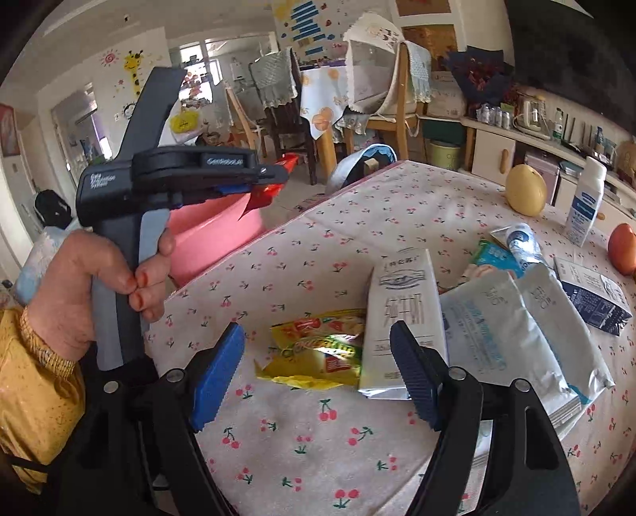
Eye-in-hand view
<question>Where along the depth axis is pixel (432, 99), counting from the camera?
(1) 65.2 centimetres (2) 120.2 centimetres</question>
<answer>2</answer>
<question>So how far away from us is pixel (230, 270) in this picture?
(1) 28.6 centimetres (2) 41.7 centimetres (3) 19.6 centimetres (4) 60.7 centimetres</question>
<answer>1</answer>
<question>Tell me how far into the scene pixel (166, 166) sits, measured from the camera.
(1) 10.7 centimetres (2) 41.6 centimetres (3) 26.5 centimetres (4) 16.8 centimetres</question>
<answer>1</answer>
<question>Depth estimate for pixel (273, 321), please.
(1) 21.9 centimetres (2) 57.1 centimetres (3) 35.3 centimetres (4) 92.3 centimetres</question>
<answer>1</answer>
